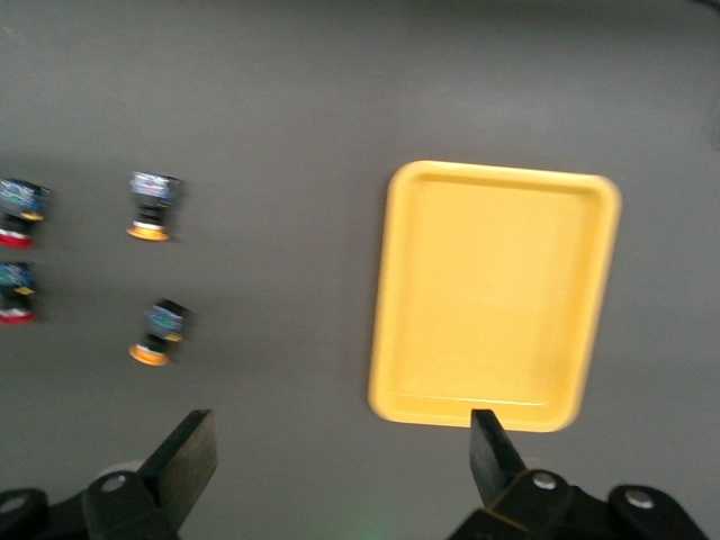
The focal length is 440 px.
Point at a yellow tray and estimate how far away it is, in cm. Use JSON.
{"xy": [496, 252], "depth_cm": 54.2}
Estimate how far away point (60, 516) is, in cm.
10.1
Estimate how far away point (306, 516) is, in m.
0.634
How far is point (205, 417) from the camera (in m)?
0.145
